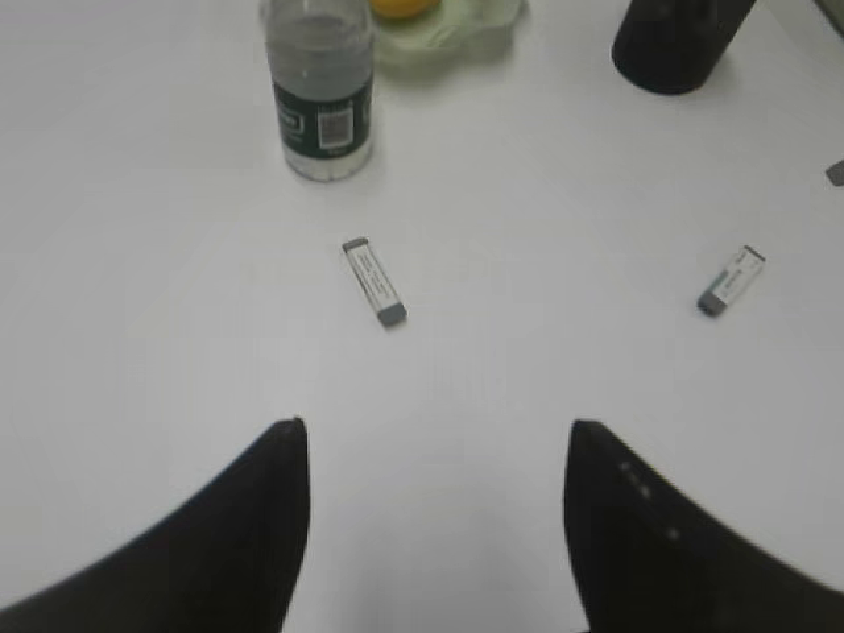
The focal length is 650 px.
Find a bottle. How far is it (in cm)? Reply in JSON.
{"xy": [318, 40], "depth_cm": 33.8}
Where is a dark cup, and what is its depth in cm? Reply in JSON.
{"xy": [669, 45], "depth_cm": 45.7}
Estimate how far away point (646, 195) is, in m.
0.444
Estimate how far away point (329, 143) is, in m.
0.392
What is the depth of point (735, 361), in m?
0.390
